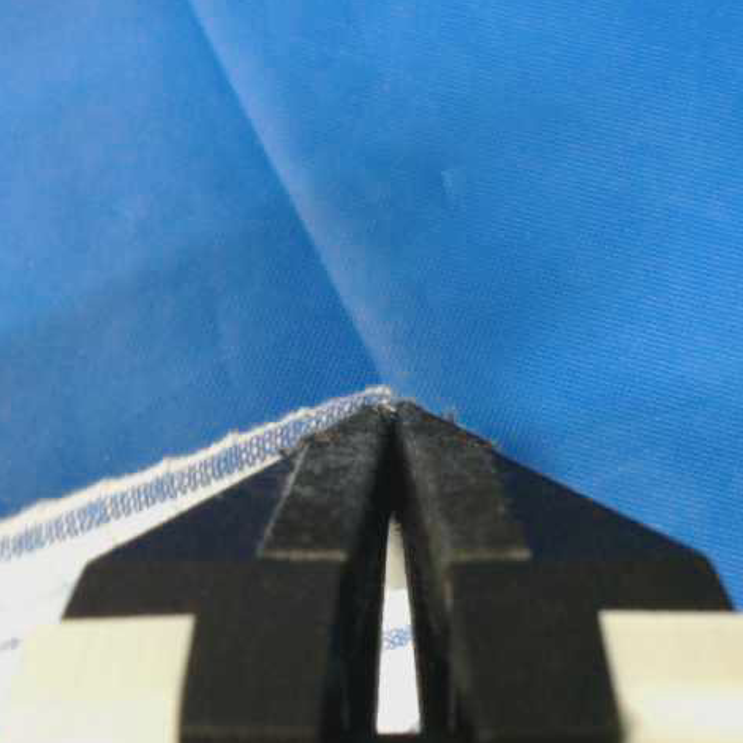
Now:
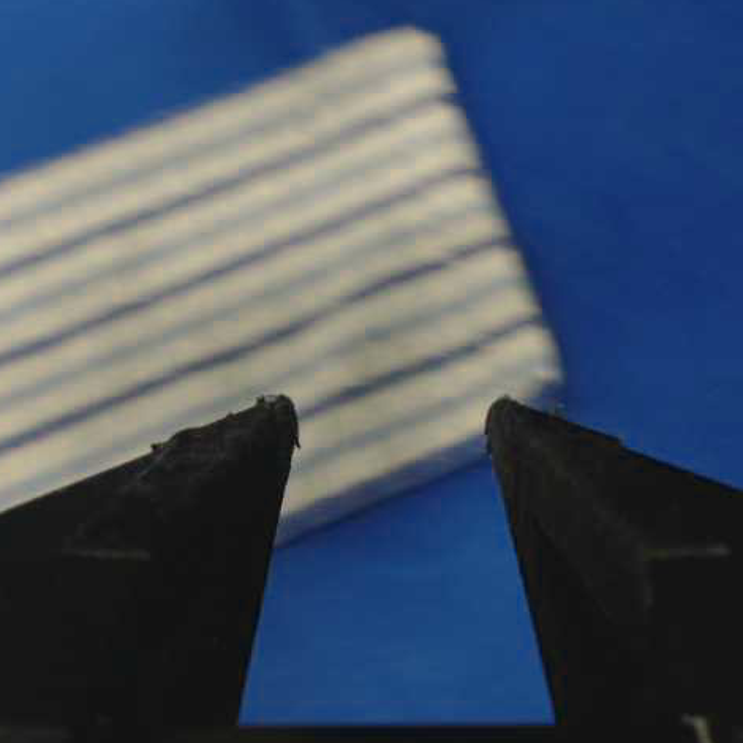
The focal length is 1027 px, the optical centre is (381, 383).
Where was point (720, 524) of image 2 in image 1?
on the gripper
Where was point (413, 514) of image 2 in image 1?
out of view
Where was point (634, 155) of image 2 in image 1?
[709, 391]
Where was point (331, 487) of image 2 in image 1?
out of view
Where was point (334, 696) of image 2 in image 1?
out of view
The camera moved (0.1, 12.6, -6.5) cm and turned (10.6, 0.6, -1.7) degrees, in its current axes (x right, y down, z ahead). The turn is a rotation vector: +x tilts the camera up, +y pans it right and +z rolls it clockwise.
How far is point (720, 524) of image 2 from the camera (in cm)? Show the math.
In image 1: it moves with the camera, so can't triangulate
Estimated depth ≈ 9.4 cm
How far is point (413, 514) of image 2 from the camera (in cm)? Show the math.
In image 1: out of view, so can't triangulate
Estimated depth ≈ 29.1 cm
